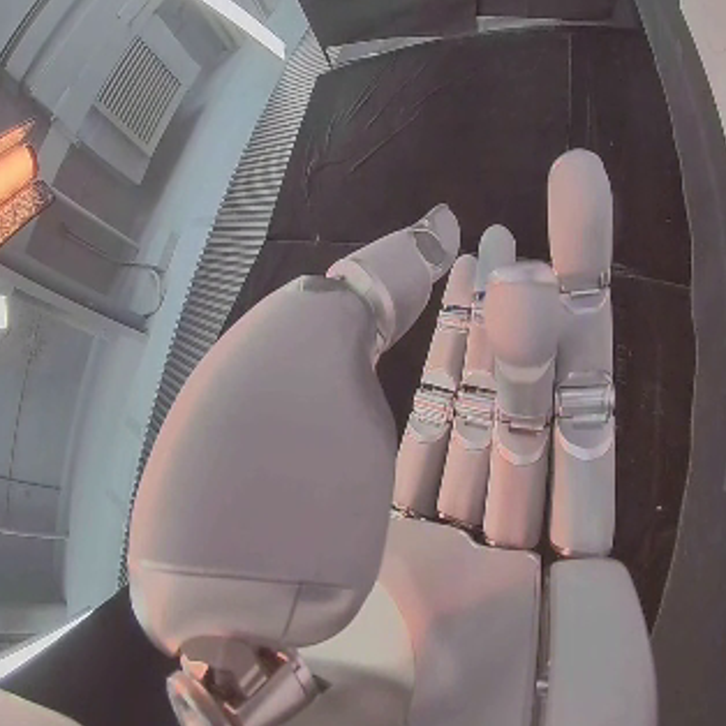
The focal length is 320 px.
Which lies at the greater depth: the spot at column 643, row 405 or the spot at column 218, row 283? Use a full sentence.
Seen from the camera, of the spot at column 643, row 405 and the spot at column 218, row 283 the further one is the spot at column 218, row 283.
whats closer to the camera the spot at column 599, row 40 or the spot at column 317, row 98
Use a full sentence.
Of the spot at column 599, row 40 and the spot at column 317, row 98, the shallower in depth is the spot at column 599, row 40.
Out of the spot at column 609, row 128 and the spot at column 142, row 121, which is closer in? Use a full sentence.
For the spot at column 609, row 128 versus the spot at column 142, row 121, closer to the camera is the spot at column 609, row 128.
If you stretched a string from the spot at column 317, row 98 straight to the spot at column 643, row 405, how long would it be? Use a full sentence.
In the real scene, the spot at column 317, row 98 and the spot at column 643, row 405 are separated by 151.3 cm, point to point.
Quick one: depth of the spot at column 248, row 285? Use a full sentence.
The spot at column 248, row 285 sits 124.4 cm from the camera.
